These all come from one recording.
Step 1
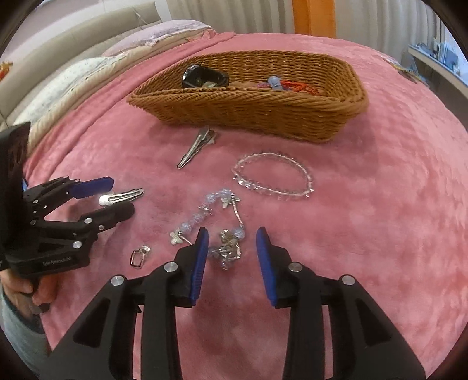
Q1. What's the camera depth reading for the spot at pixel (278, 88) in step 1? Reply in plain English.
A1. The camera is 7.0 inches from the spot at pixel (278, 88) in step 1.

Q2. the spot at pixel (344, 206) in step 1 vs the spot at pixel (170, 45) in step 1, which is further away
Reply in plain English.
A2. The spot at pixel (170, 45) in step 1.

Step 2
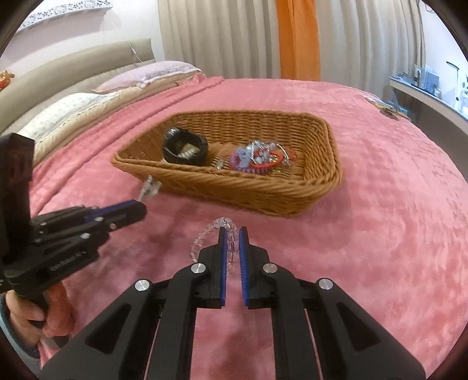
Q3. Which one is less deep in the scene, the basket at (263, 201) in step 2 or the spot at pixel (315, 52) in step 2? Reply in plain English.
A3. The closer one is the basket at (263, 201) in step 2.

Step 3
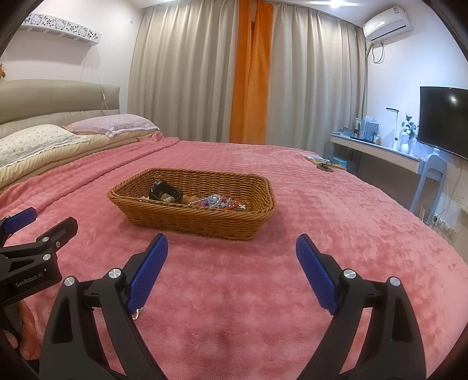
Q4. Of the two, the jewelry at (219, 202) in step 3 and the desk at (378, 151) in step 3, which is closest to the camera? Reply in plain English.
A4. The jewelry is the nearer one.

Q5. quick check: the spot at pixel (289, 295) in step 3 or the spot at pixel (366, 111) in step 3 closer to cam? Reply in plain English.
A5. The spot at pixel (289, 295) in step 3 is the nearer one.

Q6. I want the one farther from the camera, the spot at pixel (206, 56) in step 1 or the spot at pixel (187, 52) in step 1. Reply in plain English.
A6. It would be the spot at pixel (187, 52) in step 1.

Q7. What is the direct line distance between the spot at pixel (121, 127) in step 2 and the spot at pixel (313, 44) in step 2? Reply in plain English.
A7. That's roughly 72.9 inches.

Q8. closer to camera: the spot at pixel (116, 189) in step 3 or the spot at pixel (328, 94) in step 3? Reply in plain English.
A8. the spot at pixel (116, 189) in step 3

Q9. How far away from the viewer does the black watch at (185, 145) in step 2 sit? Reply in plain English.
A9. 10.3 inches.

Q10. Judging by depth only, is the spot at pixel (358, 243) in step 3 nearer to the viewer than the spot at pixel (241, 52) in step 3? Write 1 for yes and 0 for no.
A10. 1

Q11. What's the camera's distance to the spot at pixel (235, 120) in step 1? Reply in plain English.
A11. Close to 7.1 inches.

